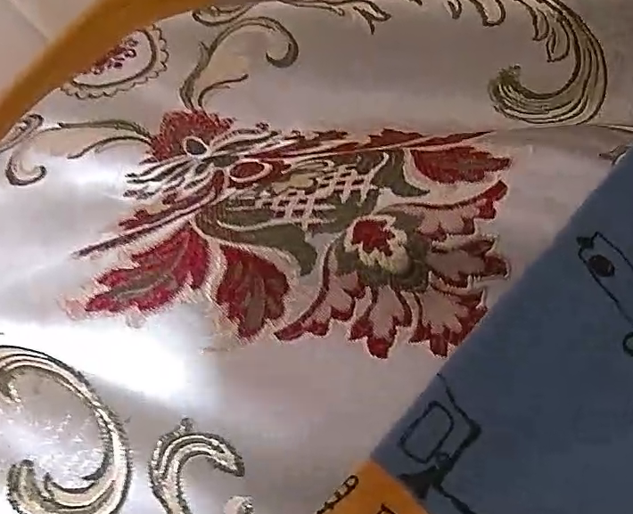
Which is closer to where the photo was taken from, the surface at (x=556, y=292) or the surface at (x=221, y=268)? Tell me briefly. The surface at (x=556, y=292), I think.
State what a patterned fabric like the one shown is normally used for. It is normally used as a covering for furniture such as a bed or table.
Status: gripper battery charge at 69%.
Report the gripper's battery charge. 69%
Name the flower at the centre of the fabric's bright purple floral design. The design is red and green, not purple.
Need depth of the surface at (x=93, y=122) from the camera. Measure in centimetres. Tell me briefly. About 32.5 cm.
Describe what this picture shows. A shiny whitish fabric with a red and green floral design and scrolling patterns fills most of the view, with a blue surface bearing dark line drawings at the lower right and orange areas at two edges.
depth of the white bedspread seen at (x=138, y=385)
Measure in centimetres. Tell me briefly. Looks like 19.9 cm.
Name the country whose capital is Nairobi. Kenya
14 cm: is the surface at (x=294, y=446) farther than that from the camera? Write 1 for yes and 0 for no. 1
